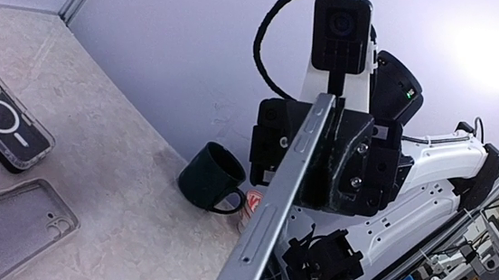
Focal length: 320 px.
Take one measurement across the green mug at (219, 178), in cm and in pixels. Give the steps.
Physical size ≈ 11.2 cm
Opposite edges: (195, 205), (238, 159)
Apparent size = √((238 − 195)² + (205 − 159)²) = 63 px
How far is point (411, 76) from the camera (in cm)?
26.8
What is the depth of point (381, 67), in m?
0.268
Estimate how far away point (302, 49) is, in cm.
61.0
